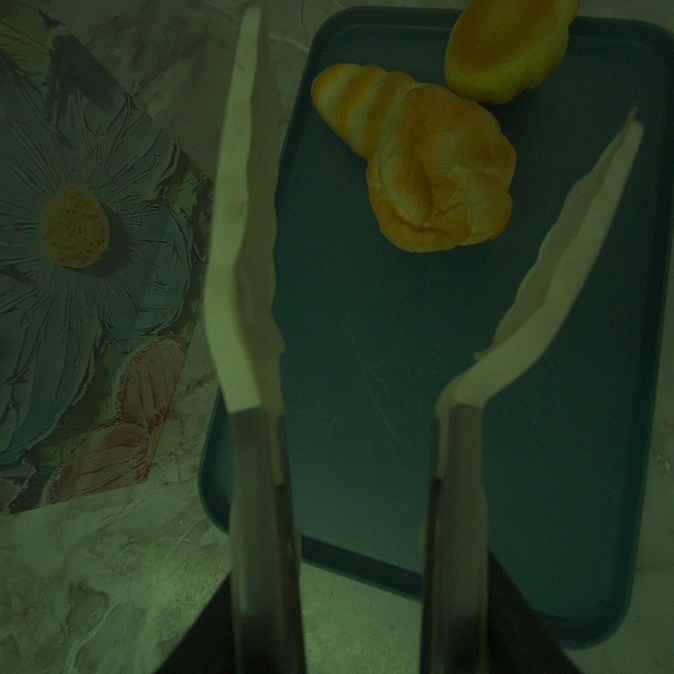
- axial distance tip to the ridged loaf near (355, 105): 232 millimeters.
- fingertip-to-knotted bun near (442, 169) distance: 187 millimeters.
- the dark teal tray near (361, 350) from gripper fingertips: 169 millimeters.
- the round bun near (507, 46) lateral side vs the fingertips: Right.
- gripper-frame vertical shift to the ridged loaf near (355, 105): Up: 102 millimeters.
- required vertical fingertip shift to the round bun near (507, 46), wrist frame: Up: 131 millimeters.
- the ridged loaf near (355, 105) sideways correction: Left: 4 millimeters.
